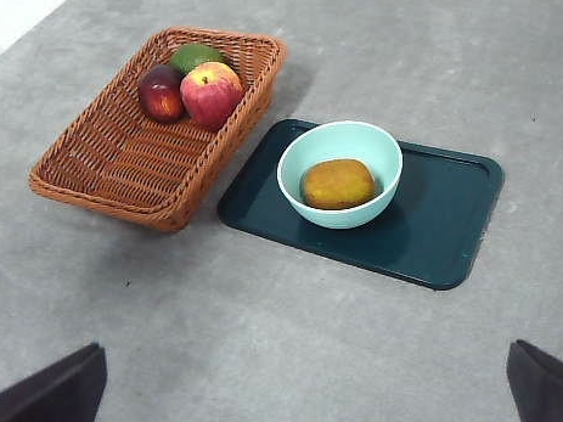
* **the dark maroon fruit at (162, 94) camera distance:** 65.1 centimeters
* **distance from the bowl at (341, 213) to the desk at (309, 352):** 12.5 centimeters
* **depth reading for the dark tray at (444, 223):** 52.2 centimeters
